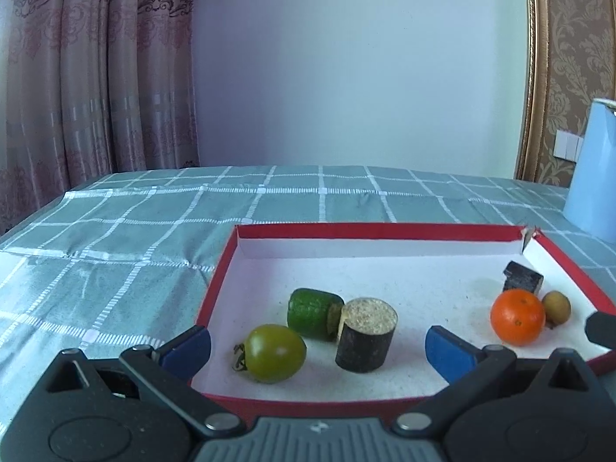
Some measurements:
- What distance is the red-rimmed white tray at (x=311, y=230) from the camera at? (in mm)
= 303
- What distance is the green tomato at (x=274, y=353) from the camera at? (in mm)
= 169
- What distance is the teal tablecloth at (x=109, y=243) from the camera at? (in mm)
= 325
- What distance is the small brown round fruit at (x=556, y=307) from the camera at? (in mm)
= 213
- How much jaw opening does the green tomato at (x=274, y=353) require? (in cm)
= 3.5
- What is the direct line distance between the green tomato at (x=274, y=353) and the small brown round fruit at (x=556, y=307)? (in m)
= 0.223
